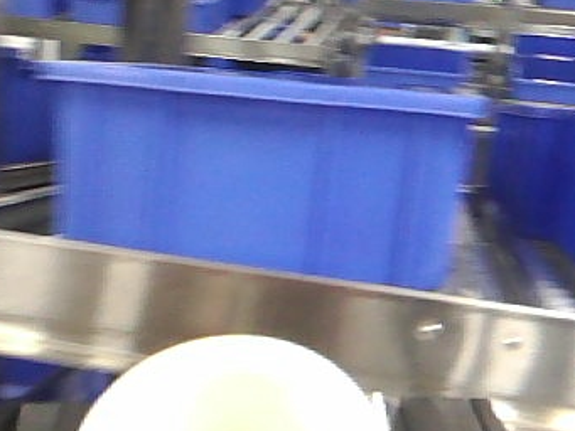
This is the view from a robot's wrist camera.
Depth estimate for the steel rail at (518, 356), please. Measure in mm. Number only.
619
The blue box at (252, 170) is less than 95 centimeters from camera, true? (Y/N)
Y
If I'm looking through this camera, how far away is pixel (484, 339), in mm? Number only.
617
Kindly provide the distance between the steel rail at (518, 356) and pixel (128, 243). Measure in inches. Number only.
12.2
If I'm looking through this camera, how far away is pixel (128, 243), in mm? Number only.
668
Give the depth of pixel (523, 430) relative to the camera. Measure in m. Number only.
0.619
